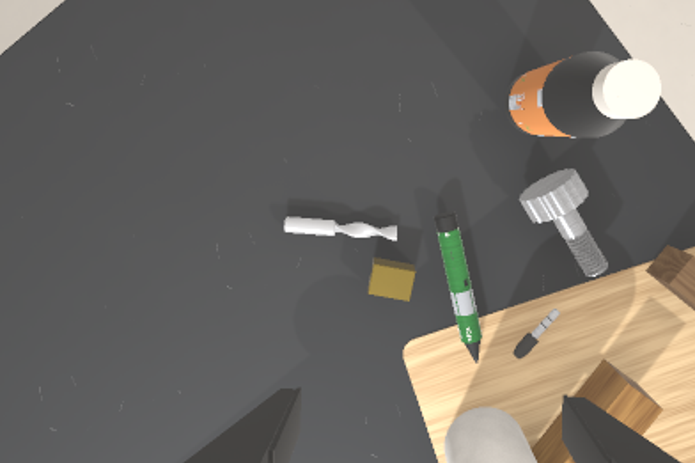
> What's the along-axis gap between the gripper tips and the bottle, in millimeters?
About 133 millimeters
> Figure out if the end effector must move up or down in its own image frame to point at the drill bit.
Up
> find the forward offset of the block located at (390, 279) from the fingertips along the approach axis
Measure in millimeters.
About 246 millimeters
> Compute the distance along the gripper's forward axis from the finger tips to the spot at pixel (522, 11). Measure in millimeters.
About 261 millimeters
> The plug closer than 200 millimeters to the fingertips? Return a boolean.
False
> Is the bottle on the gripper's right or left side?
Right
